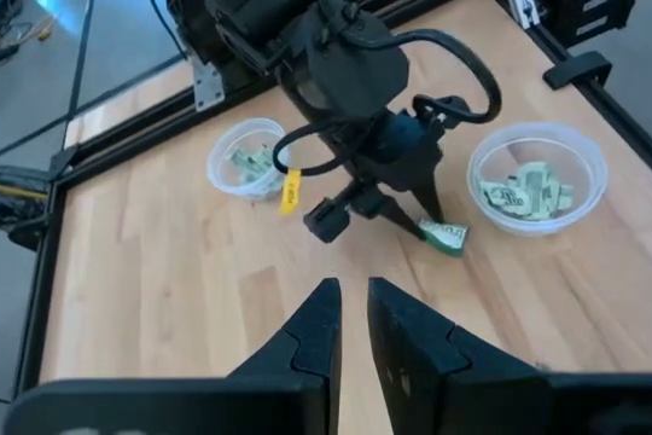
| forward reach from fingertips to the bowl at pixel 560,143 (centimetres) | 25.5 |
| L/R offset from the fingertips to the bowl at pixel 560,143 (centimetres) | 21.0 right |
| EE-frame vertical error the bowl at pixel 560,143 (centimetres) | 0.3 up |
